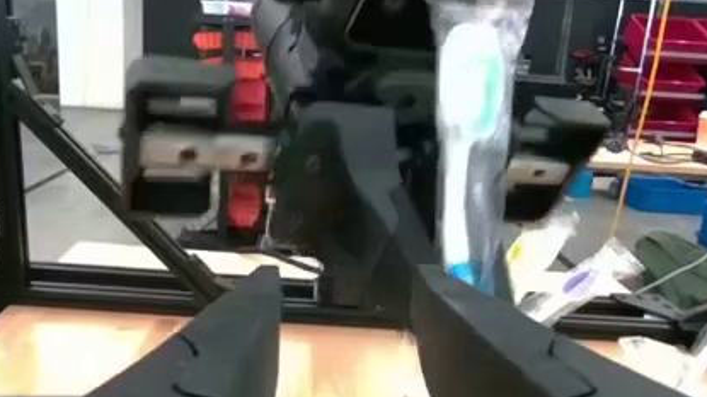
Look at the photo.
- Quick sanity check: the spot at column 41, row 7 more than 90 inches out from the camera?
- yes
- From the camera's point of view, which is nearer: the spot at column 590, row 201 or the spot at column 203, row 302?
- the spot at column 203, row 302
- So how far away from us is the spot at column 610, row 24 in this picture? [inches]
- 184.4 inches
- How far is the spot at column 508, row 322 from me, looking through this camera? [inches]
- 3.2 inches
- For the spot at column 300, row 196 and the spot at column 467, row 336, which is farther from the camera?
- the spot at column 300, row 196
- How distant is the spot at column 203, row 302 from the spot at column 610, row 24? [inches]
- 193.8 inches
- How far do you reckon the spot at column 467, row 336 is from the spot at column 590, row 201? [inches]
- 177.1 inches
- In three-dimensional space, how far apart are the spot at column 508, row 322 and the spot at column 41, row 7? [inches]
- 221.2 inches
